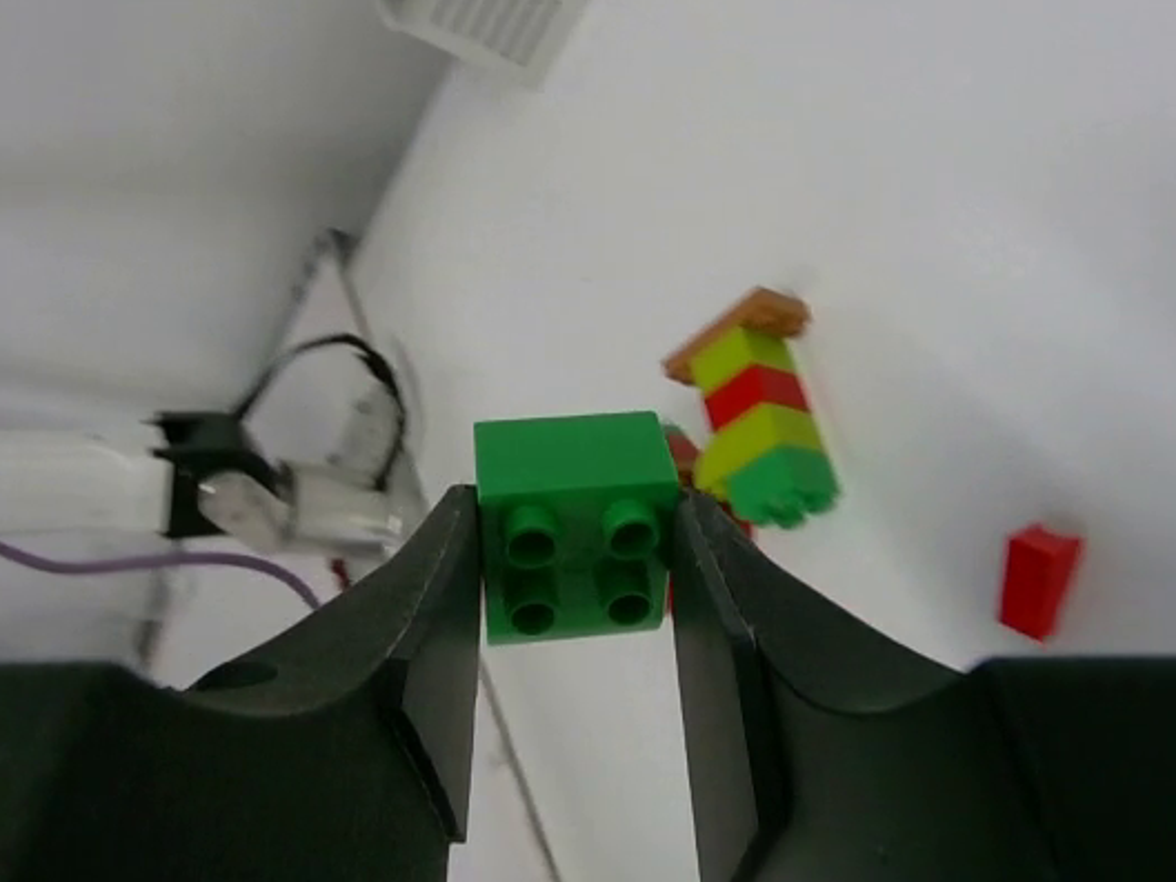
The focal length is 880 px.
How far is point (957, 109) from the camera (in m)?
0.345
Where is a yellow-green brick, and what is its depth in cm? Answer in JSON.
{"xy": [770, 425], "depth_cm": 35.0}
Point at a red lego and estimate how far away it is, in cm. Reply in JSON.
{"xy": [1041, 558], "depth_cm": 27.4}
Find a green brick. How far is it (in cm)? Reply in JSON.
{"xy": [736, 347], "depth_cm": 37.2}
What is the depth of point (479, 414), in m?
0.583
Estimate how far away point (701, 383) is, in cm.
38.5
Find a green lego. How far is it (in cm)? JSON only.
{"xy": [576, 492], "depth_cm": 13.6}
